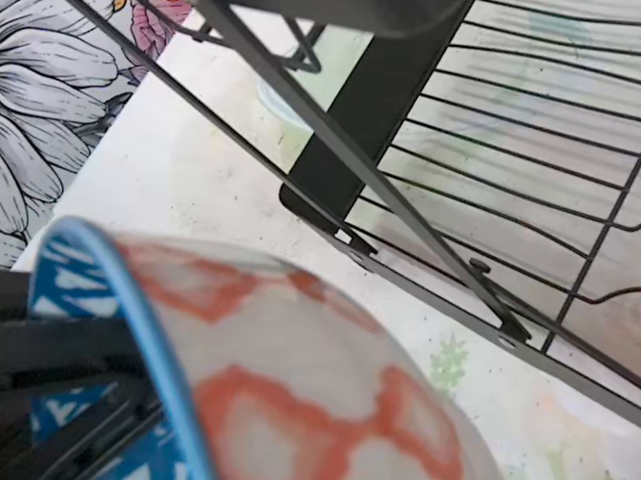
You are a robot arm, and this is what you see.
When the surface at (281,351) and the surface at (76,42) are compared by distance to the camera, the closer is the surface at (281,351).
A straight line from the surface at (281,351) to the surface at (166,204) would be 49 cm long.
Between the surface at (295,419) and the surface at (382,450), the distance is 1 cm.
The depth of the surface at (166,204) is 55 cm.
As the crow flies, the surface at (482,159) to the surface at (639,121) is 9 cm.
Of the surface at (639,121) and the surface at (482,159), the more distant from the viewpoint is the surface at (482,159).
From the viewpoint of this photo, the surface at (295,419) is 6 cm away.
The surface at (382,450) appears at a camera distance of 7 cm.
